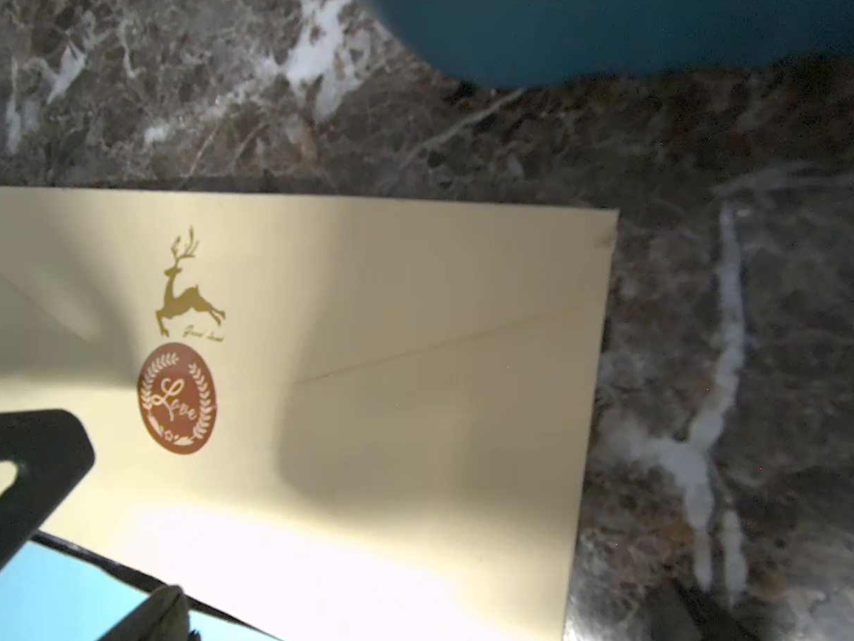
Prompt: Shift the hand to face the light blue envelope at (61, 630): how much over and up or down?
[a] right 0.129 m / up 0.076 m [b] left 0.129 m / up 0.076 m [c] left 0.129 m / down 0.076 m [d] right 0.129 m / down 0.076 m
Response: c

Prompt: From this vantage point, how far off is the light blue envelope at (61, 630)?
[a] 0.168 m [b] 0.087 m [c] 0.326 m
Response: a

